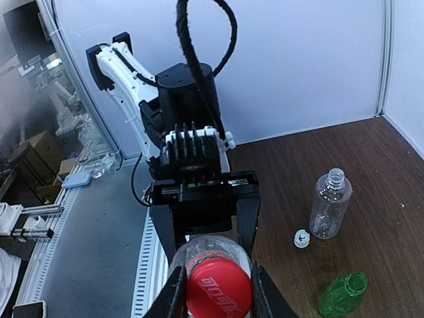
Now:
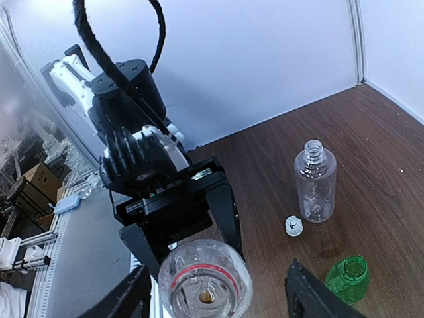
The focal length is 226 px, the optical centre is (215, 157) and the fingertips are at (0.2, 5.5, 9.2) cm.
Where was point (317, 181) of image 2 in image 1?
[332, 204]
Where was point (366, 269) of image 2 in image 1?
[365, 285]
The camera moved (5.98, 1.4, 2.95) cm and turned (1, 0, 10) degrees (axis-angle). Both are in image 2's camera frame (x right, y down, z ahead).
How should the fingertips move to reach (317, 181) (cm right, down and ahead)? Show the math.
Match in image 1: (332, 204)
Lens distortion: too large to triangulate
Depth ≈ 31.2 cm
Right of the camera ≈ 15.3 cm
Down from the camera ≈ 3.6 cm
From the fingertips = (right, down, depth) − fingertips = (15.3, 3.6, 31.2) − (0.2, 5.5, 9.2) = (15.1, -1.9, 22.0) cm
Between the fingers? no
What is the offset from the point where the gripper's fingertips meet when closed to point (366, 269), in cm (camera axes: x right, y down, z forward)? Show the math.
Match in image 1: (365, 285)
Lens distortion: too large to triangulate
Depth ≈ 17.6 cm
Right of the camera ≈ 15.6 cm
Down from the camera ≈ 11.6 cm
From the fingertips = (right, down, depth) − fingertips = (15.6, 11.6, 17.6) − (0.2, 5.5, 9.2) = (15.4, 6.1, 8.4) cm
Between the fingers? no
